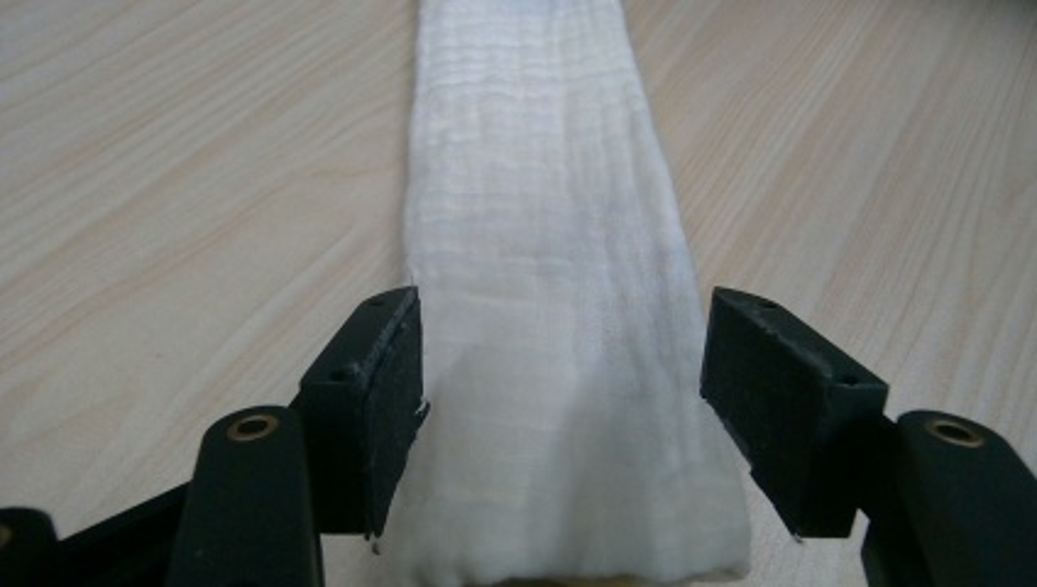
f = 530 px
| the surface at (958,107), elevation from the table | 0 in |
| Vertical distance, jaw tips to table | 1 in |
